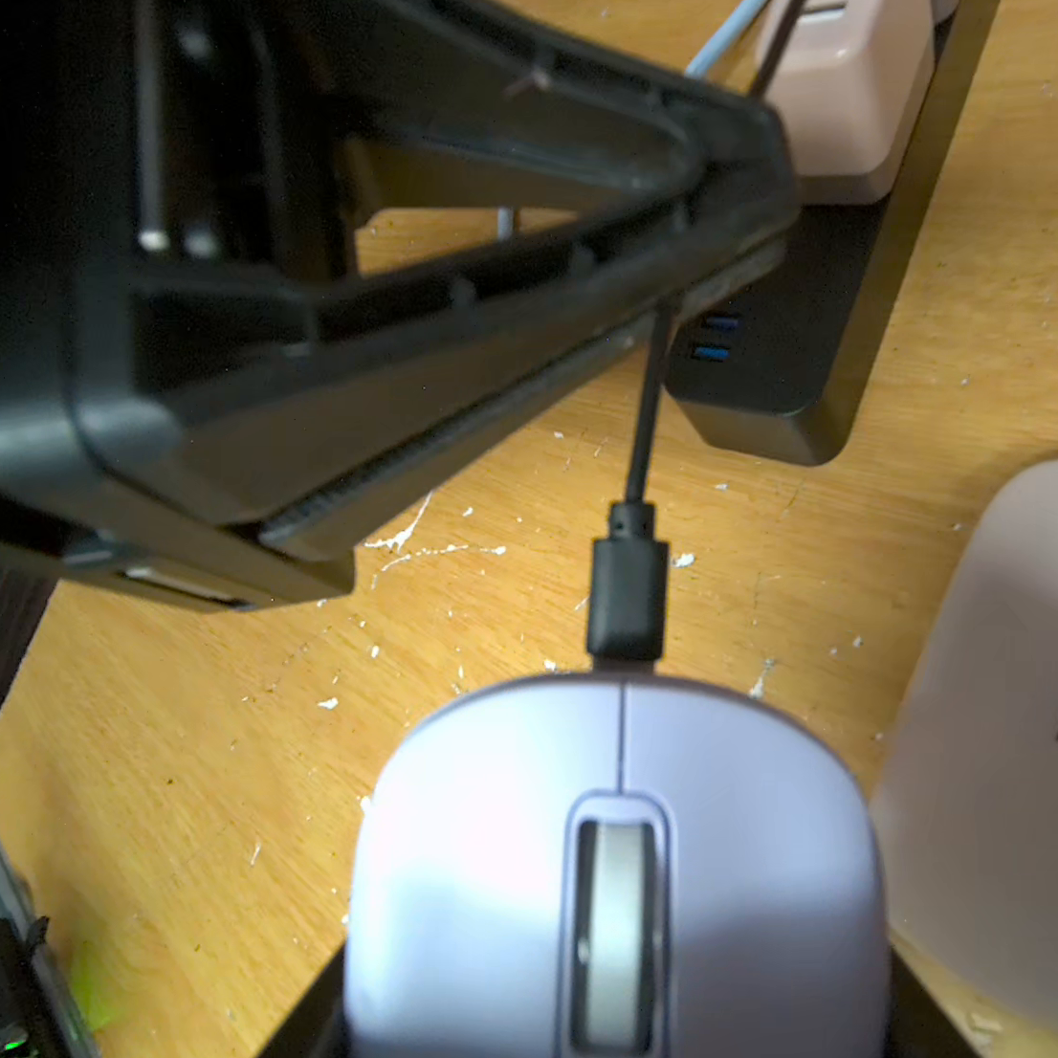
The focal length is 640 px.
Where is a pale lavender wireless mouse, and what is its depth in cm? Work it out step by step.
Pixel: (618, 930)
Endpoints: (351, 904), (883, 904)
Span in the image = 883 - 351 = 532 px
Physical span ≈ 5.6 cm
Distance = focal length * physical span / span in the image = 640 * 5.6 / 532 = 6.7 cm
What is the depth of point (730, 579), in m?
0.195
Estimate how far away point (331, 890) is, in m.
0.246
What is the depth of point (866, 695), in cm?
16.8
